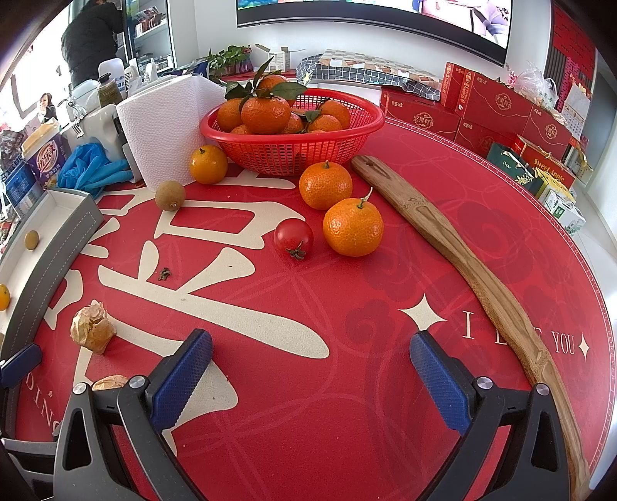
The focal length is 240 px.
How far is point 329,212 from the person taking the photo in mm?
134

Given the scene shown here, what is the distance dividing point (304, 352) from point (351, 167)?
0.540 ft

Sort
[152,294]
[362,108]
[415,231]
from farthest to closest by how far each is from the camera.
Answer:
[362,108], [415,231], [152,294]

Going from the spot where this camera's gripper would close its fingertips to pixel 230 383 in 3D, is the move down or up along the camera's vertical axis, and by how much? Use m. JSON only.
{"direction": "down", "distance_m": 0.021}

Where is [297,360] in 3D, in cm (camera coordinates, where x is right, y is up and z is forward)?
(-0.7, -4.7, 10.8)

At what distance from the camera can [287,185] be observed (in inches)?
7.41

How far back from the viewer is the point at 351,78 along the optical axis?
1.038 metres

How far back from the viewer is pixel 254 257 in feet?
0.472

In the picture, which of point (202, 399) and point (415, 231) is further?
point (415, 231)

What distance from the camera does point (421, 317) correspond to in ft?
0.395

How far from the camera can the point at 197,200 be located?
17.9 centimetres

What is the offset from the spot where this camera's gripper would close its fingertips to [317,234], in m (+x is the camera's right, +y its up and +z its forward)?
(0.003, 0.055, 0.026)

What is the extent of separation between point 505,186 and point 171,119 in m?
0.371

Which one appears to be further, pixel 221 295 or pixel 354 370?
pixel 221 295

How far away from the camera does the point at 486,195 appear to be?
0.646 feet

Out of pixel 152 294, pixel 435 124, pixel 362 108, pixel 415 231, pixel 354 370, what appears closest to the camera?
pixel 354 370

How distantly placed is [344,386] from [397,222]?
0.118m

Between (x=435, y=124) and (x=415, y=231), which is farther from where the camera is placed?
(x=435, y=124)

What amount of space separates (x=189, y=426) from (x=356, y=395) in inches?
3.27

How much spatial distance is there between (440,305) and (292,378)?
3.66 inches

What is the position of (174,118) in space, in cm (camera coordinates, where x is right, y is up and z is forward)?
(-11.1, 11.9, 14.5)

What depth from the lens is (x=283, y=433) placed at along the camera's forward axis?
0.087 m

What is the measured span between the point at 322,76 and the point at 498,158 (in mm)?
1036

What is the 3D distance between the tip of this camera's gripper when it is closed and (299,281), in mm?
28

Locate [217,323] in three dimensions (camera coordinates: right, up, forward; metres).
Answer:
(-0.050, -0.032, 0.118)

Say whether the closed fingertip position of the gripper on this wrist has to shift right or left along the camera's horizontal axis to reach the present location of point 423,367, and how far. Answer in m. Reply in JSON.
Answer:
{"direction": "right", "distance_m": 0.050}

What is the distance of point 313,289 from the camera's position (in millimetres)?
131
